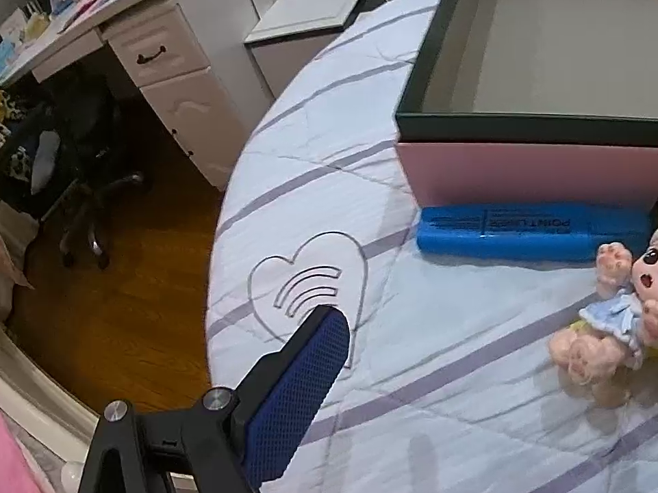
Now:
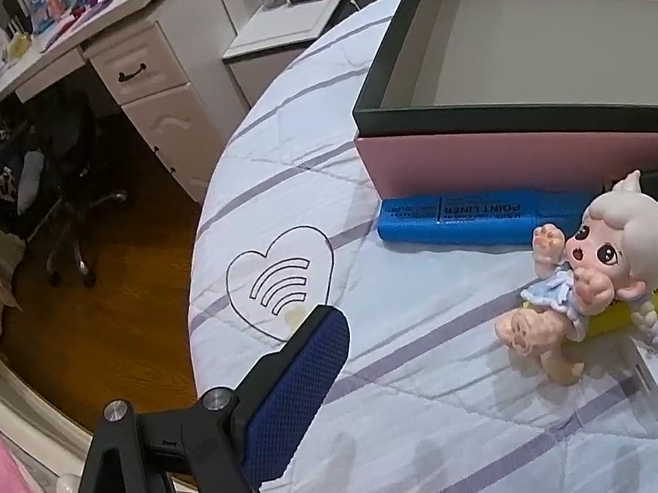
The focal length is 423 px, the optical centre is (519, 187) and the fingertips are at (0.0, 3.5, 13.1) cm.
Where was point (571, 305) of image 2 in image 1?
[635, 335]
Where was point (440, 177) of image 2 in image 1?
[485, 187]
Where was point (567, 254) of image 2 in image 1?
[633, 277]
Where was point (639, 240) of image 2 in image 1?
out of view
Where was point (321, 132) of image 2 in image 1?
[352, 131]
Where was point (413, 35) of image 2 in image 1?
[453, 33]
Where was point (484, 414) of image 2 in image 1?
[527, 440]
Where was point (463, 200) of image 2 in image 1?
[509, 213]
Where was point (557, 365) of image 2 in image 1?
[607, 392]
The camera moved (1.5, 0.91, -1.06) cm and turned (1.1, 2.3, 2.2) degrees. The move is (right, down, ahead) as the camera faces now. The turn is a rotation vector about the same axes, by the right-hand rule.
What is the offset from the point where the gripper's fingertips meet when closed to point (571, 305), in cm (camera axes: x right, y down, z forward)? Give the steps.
Same point in image 1: (635, 335)
Lens distortion: too large to triangulate
Depth by eye ≈ 13.8 cm
Right of the camera ≈ 1.7 cm
Down from the camera ≈ 4.0 cm
Offset = (right, down, depth) - fingertips = (1.7, 4.0, 13.8) - (0.0, 3.5, 13.1) = (1.7, 0.5, 0.7) cm
Between the fingers? maybe
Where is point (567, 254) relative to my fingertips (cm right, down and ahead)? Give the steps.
Same point in image 1: (633, 277)
Lens distortion: too large to triangulate
Depth by eye ≈ 15.2 cm
Right of the camera = (x - centre x) · depth / focal length = (567 - 519) · 15.2 / 423 = 1.7 cm
Down from the camera = (y - centre y) · depth / focal length = (254 - 187) · 15.2 / 423 = 2.4 cm
Offset = (right, down, depth) - fingertips = (1.7, 2.4, 15.2) - (0.0, 3.5, 13.1) = (1.7, -1.1, 2.1) cm
Between the fingers? no
